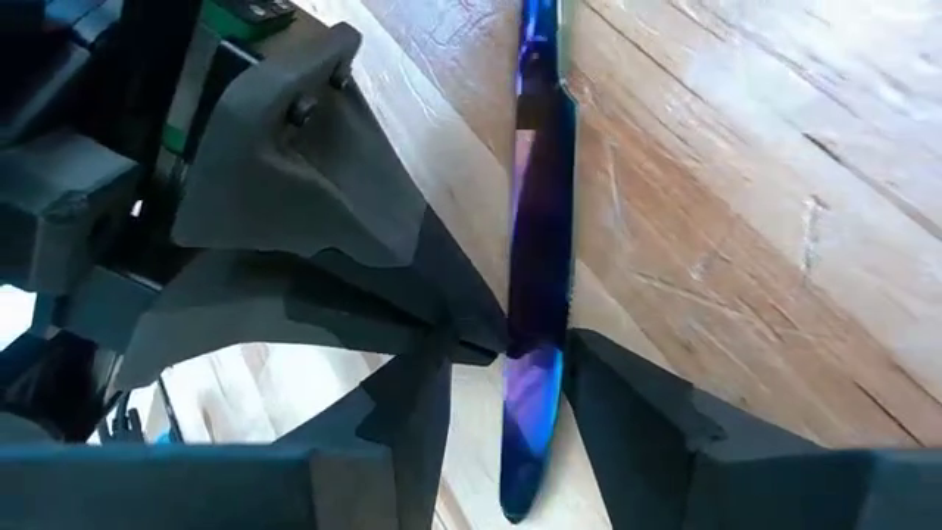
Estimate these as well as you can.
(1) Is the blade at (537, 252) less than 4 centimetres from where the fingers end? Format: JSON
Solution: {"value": true}
